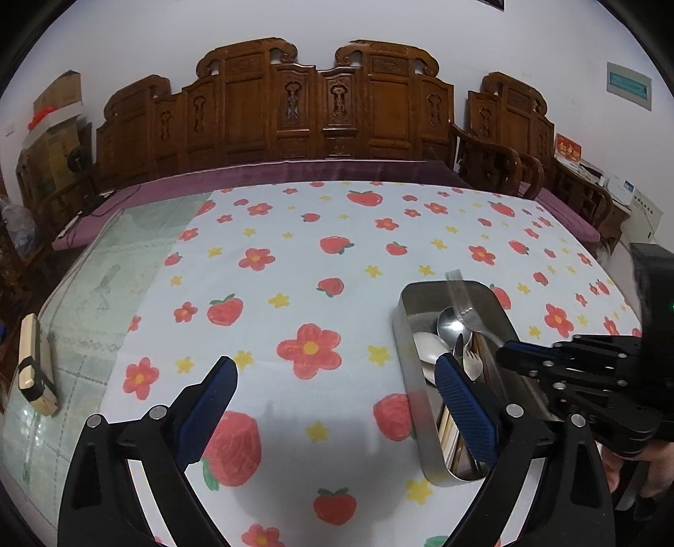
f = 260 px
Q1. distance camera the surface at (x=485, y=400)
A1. 75 millimeters

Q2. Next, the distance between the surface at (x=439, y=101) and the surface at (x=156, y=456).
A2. 1484 millimeters

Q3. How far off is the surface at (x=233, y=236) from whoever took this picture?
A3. 434 millimeters

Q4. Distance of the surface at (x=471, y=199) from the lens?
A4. 587 millimeters

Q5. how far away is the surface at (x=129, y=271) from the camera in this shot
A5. 367 millimeters

